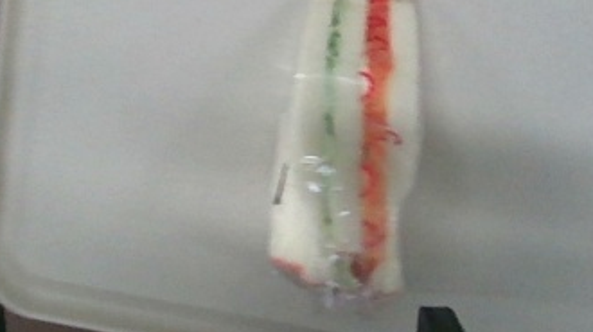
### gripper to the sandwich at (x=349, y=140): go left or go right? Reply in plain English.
The lateral correction needed for the sandwich at (x=349, y=140) is to the right.

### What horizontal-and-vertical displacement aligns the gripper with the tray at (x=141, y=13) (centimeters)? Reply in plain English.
Lining up the fingers on the tray at (x=141, y=13) means moving them 4.9 centimetres left and 6.1 centimetres up.

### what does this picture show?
it shows what looks like a sandwich in clear plastic wrap, with white bread and red and green layers, lying on a pale tray.

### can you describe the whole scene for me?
a wrapped item that looks like a sandwich, with white, green and red layers, lies on a light grey surface with a raised, rounded edge, like a tray. its top end is cut off by the edge of the photo, and the image is a bit blurry. dark gripper tips poke in at the bottom.

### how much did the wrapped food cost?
there's no way to tell its price from the photo.

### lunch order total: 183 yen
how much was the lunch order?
183 yen

